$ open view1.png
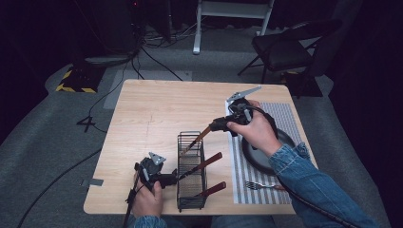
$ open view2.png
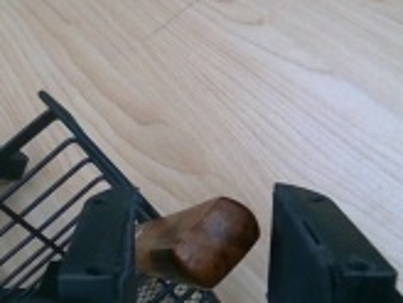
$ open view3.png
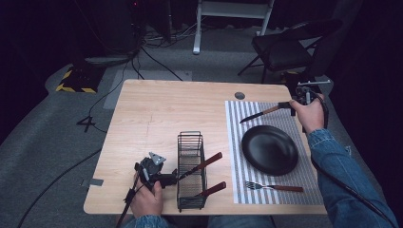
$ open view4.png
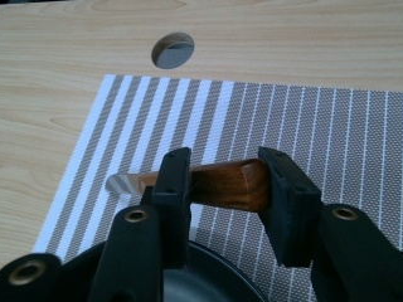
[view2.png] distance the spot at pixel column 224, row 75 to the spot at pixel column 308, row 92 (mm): 56
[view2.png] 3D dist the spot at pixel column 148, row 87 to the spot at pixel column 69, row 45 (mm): 83
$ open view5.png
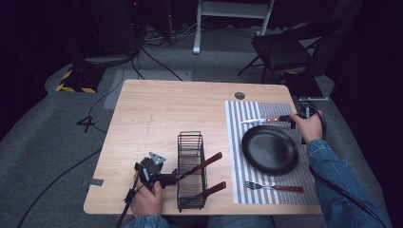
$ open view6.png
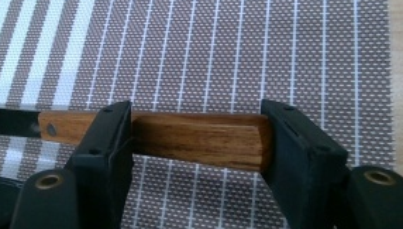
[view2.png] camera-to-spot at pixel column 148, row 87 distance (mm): 364
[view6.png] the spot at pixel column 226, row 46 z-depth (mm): 153
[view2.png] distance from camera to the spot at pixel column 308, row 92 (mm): 333
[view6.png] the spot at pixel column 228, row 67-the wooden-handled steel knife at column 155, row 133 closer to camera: wooden-handled steel knife at column 155, row 133
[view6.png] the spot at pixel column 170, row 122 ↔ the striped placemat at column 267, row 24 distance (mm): 84
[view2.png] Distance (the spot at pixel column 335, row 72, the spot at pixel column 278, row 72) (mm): 34
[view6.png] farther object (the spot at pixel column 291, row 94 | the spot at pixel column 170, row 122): spot at pixel column 291, row 94
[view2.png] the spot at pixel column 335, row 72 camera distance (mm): 336
